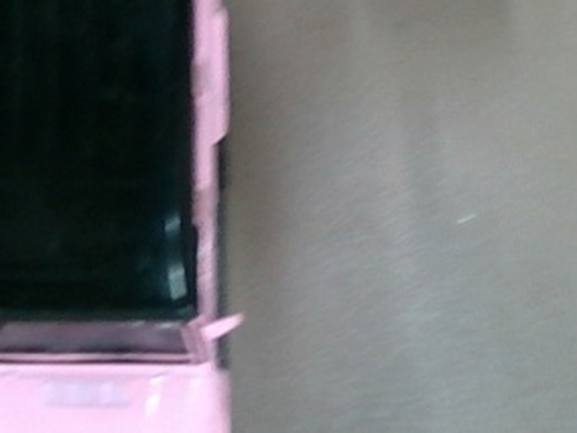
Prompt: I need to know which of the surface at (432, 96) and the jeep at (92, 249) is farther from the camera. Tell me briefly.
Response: My answer is the surface at (432, 96).

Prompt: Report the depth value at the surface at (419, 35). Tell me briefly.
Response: It's about 18.7 cm away.

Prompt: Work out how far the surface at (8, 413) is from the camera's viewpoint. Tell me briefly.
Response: Its depth is about 13.5 cm.

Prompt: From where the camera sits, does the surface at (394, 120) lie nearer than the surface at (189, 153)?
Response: No.

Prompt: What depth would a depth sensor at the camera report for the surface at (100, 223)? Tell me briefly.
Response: Somewhere near 11.8 cm.

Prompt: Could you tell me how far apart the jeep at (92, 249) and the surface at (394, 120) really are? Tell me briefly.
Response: roughly 9.0 cm

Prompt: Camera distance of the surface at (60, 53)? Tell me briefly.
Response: About 12.1 cm from the camera.

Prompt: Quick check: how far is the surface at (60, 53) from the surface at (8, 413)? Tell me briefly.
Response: Looks like 6.4 cm.

